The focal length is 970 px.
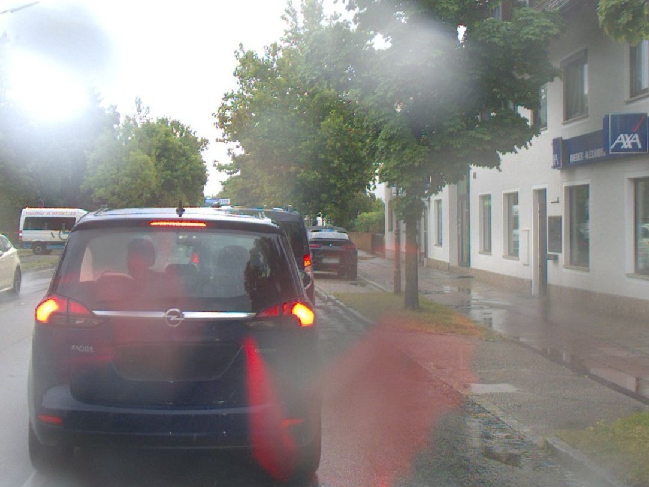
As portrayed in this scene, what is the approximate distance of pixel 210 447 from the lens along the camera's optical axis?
5256mm

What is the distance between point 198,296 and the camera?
5.33m

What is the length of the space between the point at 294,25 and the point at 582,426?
3897 cm

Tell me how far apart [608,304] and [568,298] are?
2.34 meters

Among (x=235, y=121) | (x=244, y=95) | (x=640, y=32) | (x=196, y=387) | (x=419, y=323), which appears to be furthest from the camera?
(x=244, y=95)

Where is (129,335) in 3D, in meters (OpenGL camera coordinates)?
(-1.07, -0.48, -5.25)

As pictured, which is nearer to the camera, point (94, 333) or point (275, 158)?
point (94, 333)

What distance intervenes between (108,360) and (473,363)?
6.81 meters

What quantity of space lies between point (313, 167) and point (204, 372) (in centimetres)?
3798

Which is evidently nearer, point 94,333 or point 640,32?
point 94,333

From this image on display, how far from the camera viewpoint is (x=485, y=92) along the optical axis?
56.1ft

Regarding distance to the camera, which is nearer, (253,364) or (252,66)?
(253,364)

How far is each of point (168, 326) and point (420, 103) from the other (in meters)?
11.8

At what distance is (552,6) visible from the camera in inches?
750

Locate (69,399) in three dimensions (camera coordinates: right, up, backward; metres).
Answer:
(-1.39, -0.81, -5.20)

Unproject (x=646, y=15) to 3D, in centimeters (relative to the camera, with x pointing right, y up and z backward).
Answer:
(197, 133, -608)

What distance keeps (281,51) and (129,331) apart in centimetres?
4185

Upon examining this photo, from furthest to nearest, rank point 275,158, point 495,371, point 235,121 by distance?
point 275,158
point 235,121
point 495,371

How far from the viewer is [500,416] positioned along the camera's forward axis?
27.3 feet

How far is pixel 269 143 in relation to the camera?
46.8 meters

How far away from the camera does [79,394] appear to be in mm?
5287

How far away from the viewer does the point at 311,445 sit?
5.39 metres

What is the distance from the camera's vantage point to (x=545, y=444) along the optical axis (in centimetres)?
709
